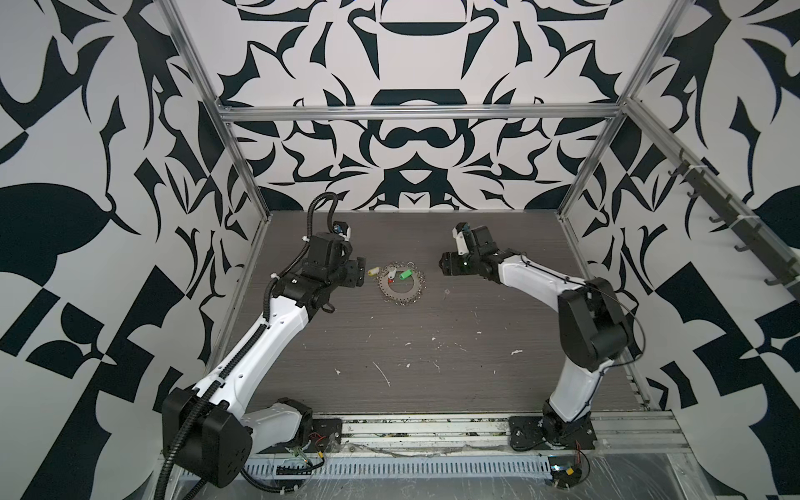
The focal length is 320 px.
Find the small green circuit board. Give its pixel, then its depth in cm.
(565, 469), 71.9 cm
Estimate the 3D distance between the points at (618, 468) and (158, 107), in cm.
133.9
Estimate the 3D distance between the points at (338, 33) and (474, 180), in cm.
64.1
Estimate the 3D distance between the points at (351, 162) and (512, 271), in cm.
69.0
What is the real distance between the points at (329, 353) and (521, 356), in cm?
53.7
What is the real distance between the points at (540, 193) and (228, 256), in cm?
114.1
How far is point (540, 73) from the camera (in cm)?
88.7
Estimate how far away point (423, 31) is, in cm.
79.7
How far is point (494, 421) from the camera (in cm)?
78.6
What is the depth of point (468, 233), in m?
0.780
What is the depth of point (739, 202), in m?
0.624
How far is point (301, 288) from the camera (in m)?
0.546
